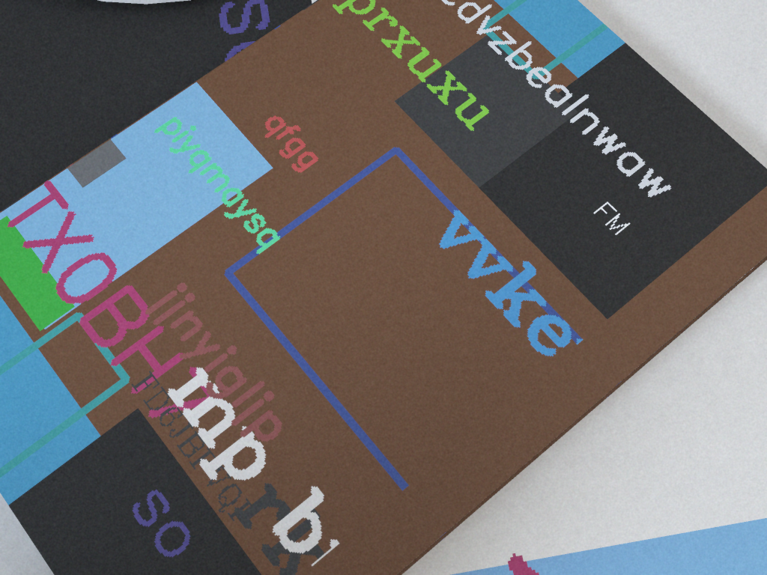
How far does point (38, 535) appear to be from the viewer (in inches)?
7.97

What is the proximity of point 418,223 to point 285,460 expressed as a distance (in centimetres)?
6.5

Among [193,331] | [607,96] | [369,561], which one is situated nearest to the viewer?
[369,561]

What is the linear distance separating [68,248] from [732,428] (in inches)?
6.45

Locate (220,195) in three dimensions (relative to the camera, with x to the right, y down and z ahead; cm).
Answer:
(-4.0, -2.3, 23.3)

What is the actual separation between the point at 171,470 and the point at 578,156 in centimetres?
12.3

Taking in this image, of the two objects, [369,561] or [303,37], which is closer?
[369,561]

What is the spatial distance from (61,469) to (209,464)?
3.3cm

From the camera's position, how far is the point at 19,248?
0.23 m

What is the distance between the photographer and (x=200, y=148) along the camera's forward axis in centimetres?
23.8

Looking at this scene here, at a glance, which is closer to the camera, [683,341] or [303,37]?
[683,341]

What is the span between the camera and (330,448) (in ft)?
0.68

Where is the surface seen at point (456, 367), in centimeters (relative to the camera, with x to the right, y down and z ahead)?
(1.7, 1.8, 21.5)

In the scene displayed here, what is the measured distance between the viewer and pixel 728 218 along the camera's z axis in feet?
0.75

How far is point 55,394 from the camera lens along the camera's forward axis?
0.21 metres

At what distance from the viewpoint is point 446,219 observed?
22.9 cm

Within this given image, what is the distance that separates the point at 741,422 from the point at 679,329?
2.7cm

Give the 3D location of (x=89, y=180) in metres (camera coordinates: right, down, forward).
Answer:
(-0.073, -0.027, 0.235)

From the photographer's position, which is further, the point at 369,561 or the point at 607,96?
the point at 607,96

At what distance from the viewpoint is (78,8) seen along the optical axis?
268 mm

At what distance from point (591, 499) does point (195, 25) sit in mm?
167

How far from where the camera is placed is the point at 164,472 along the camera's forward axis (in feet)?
0.68

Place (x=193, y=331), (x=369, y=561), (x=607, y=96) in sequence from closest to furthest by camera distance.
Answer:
(x=369, y=561) < (x=193, y=331) < (x=607, y=96)
